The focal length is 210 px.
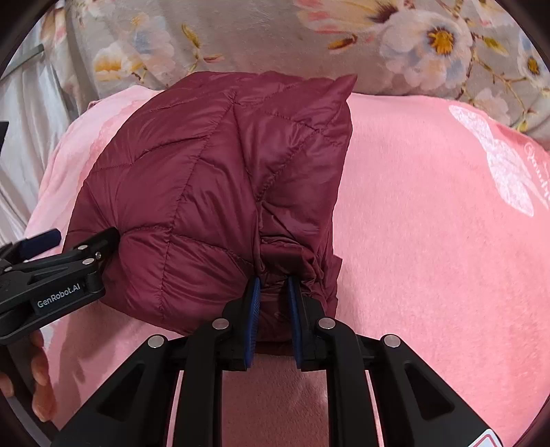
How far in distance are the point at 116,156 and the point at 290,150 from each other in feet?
0.487

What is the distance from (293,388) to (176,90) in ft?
0.909

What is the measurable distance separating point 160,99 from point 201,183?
0.497 ft

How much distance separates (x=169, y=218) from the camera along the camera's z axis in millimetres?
105

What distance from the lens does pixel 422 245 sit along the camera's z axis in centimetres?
13.9

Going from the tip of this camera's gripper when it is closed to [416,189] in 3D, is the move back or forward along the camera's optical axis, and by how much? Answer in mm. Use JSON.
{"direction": "forward", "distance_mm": 47}

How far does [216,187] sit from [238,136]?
3.5 centimetres

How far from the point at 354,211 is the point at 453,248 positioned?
0.096 m

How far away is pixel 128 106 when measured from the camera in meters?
0.334

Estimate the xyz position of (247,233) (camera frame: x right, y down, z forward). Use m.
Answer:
(-0.015, 0.002, 0.108)

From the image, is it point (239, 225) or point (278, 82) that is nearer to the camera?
point (239, 225)

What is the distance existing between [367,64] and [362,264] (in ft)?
1.198

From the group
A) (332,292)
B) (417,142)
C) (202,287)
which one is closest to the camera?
(202,287)

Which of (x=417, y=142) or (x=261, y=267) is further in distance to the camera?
(x=417, y=142)

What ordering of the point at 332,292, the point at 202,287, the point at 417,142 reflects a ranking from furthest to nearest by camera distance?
the point at 417,142 > the point at 332,292 > the point at 202,287

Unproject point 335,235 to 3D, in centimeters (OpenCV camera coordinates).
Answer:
(4.5, 0.4, 15.7)

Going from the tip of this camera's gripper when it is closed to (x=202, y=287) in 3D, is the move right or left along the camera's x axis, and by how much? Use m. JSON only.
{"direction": "left", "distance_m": 0.039}

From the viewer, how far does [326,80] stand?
0.124 meters

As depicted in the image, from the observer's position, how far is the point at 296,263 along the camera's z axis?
107mm

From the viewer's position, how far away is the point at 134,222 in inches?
4.43

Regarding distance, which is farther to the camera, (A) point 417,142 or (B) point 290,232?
(A) point 417,142

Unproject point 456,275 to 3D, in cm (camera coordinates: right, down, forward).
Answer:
(14.0, 3.6, 11.8)

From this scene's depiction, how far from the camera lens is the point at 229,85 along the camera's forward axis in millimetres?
145

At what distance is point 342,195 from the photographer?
0.593 feet

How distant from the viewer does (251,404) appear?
0.303 feet

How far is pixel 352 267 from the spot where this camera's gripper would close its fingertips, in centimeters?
5.4

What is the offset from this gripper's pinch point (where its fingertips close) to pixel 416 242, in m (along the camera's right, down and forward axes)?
(0.110, -0.026, 0.012)
